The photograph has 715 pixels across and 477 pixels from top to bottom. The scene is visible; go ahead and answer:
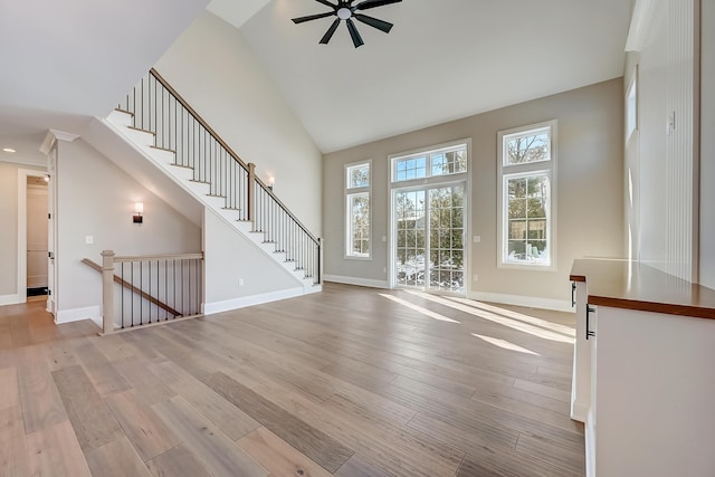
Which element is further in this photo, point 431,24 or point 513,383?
point 431,24

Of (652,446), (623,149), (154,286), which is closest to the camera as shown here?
(652,446)

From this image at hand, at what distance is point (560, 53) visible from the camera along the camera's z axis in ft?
13.4

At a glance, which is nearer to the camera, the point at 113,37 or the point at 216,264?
the point at 113,37

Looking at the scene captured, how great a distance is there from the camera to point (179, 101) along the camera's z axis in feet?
13.6

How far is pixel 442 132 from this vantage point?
572cm

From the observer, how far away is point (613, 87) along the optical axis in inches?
162

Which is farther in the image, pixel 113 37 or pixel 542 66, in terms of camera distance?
pixel 542 66

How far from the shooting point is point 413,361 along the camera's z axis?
2.69 meters

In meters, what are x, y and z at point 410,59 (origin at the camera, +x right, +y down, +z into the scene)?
(0.89, -3.00, 4.91)

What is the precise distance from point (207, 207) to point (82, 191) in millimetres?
1698

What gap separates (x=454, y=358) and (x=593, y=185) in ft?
11.5

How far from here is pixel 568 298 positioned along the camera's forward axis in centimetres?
448

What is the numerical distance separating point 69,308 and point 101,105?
2.81m

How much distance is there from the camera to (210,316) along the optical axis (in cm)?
416

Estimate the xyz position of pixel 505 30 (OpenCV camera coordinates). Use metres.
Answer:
(2.05, -2.88, 4.06)

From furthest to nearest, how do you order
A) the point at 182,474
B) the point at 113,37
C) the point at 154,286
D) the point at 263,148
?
the point at 263,148 > the point at 154,286 > the point at 113,37 > the point at 182,474

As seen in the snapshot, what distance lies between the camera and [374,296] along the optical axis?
18.5 feet

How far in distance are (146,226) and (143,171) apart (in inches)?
41.0

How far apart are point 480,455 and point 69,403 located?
2679 mm

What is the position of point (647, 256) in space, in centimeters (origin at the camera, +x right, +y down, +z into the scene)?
(243, 15, 246)

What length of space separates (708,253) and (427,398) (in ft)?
5.61

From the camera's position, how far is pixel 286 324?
3.81 meters
